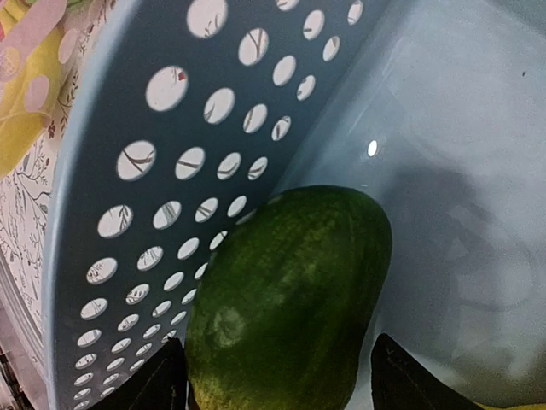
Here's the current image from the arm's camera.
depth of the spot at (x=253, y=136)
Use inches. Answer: 3.0 inches
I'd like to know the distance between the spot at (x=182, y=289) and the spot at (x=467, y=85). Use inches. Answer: 5.0 inches
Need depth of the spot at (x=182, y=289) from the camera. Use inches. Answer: 3.9 inches
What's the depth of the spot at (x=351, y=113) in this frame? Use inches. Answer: 3.9 inches
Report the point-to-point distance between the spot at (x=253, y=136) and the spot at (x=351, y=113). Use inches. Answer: 1.7 inches
